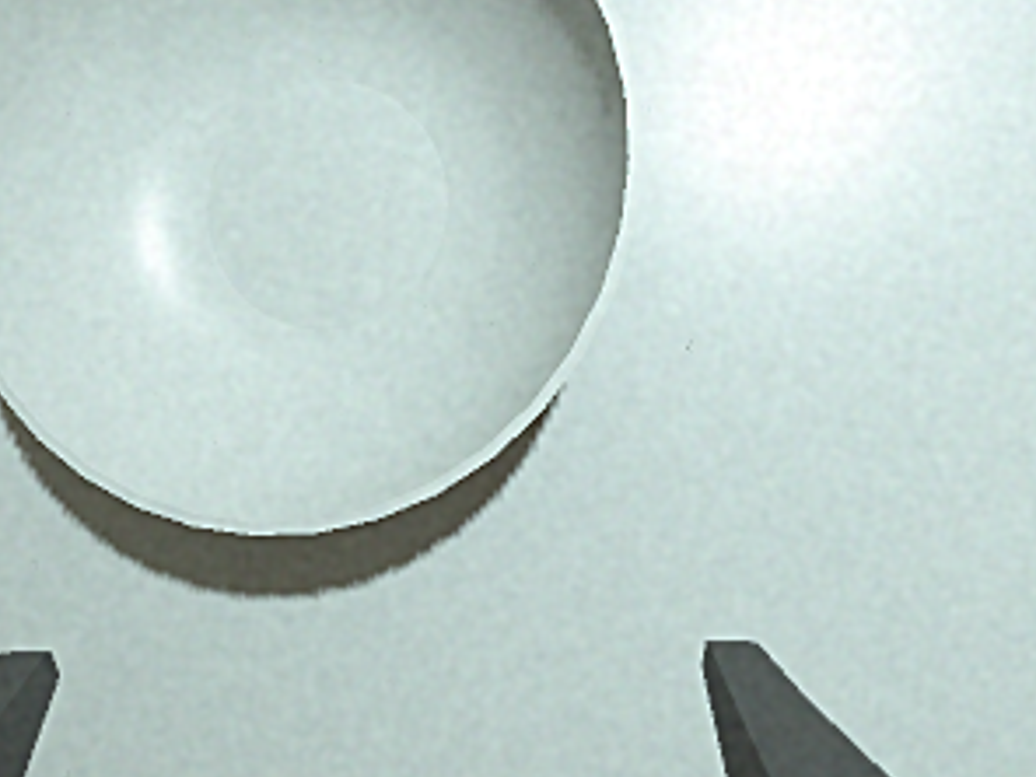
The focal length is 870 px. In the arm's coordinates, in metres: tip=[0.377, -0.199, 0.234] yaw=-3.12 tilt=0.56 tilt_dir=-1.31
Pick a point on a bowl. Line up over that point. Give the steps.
Bowl: pixel (288, 162)
Going straight down, the gripper lands at: (522, 485)
Gap right in the picture ≈ -0.067 m
Gap up in the picture ≈ 0.096 m
Picture right, in the arm's axes = (cos(yaw), sin(yaw)) = (cos(-3.12), sin(-3.12)) = (-1.000, -0.022)
Picture up, in the arm's axes = (-sin(yaw), cos(yaw)) = (0.022, -1.000)
Move = gap right · picture right + gap up · picture up = -0.067 · (-1.000, -0.022) + 0.096 · (0.022, -1.000) = (0.069, -0.095) m
Target = tip + move = (0.377, -0.199) + (0.069, -0.095) = (0.446, -0.294) m
Distance to move = √(0.069² + (-0.095)²) = 0.117 m
Lined up to begin with (within 0.02 m)? 0.117 ≥ 0.02, so no
